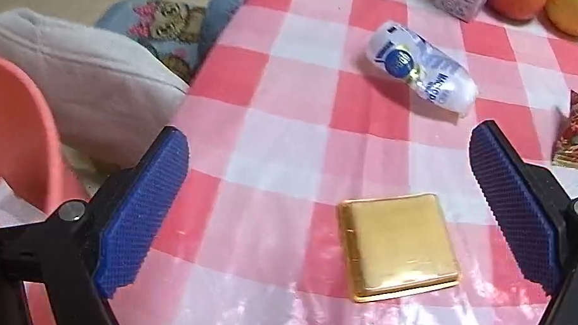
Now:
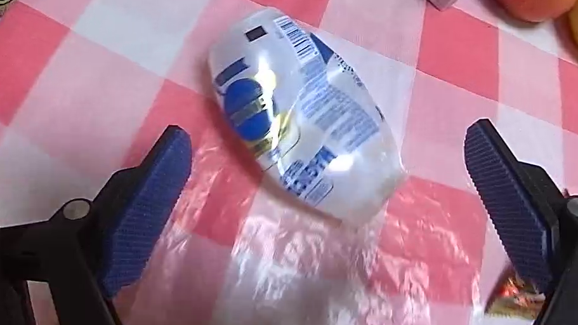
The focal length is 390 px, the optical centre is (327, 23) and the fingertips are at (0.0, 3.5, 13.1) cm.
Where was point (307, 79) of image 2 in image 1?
[420, 49]
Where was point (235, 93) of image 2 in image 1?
[391, 58]
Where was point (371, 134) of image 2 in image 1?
[458, 68]
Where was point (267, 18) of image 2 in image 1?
[392, 24]
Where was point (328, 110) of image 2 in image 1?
[434, 62]
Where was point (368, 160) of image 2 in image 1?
[462, 79]
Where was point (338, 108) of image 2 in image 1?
[438, 61]
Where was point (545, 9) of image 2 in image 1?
[529, 9]
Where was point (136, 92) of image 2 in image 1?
[326, 78]
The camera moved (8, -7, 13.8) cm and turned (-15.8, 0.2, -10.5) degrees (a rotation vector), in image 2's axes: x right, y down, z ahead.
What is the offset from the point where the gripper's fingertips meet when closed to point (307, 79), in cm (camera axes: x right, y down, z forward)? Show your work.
Same point in image 1: (420, 49)
Lens distortion: small
Without the rotation = (420, 49) rotated by (15.8, -0.2, 10.5) degrees = (423, -42)
Parallax in y = -42 - 79 = -121 px
Pixels from centre = -42 - 23 = -65 px
Depth = (focal length * move down - pixels from centre * move ahead) / parallax = (390 * (-7) - (-65) * 13.8) / (-121) = (-2730 - (-897)) / (-121) = -1833 / (-121) = 15.1 cm
Right of the camera = (x - centre x) * depth / focal length = (307 - 327) * 15.1 / 390 = -0.8 cm
Down from the camera = (y - centre y) * depth / focal length = (79 - 23) * 15.1 / 390 = 2.2 cm
From the fingertips = (right, down, depth) - fingertips = (-0.8, 2.2, 15.1) - (0.0, 3.5, 13.1) = (-0.8, -1.3, 2.0) cm
Between the fingers? no
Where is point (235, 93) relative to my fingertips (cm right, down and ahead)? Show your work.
Same point in image 1: (391, 58)
Lens distortion: small
Without the rotation = (391, 58) rotated by (15.8, -0.2, 10.5) degrees = (393, -39)
Parallax in x = 393 - 235 = 158 px
Pixels from centre = 393 - 327 = 66 px
Depth = (focal length * move right - pixels from centre * move ahead) / parallax = (390 * 8 - 66 * 13.8) / 158 = (3120 - 910.8) / 158 = 2209.2 / 158 = 14.0 cm
Right of the camera = (x - centre x) * depth / focal length = (235 - 327) * 14.0 / 390 = -3.3 cm
Down from the camera = (y - centre y) * depth / focal length = (93 - 23) * 14.0 / 390 = 2.5 cm
From the fingertips = (right, down, depth) - fingertips = (-3.3, 2.5, 14.0) - (0.0, 3.5, 13.1) = (-3.3, -1.0, 0.9) cm
Between the fingers? maybe
